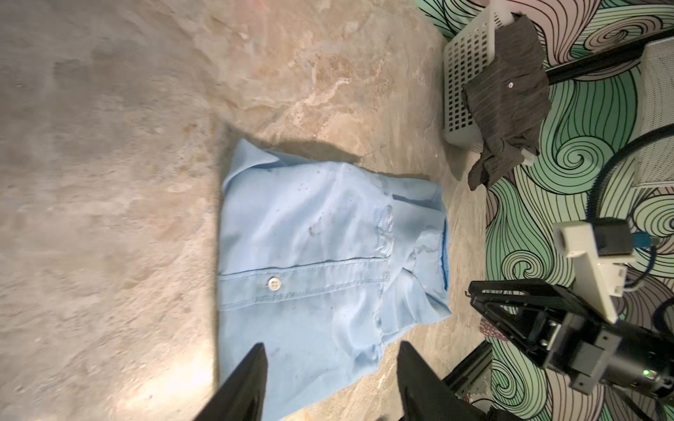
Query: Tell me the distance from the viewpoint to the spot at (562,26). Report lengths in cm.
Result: 51.6 centimetres
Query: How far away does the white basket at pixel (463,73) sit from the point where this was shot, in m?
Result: 0.456 metres
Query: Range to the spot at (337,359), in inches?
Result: 10.2 inches
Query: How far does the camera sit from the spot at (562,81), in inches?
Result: 25.1 inches
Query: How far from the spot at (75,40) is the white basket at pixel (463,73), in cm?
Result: 54.3 centimetres
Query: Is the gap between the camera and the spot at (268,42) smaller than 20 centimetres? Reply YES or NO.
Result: NO
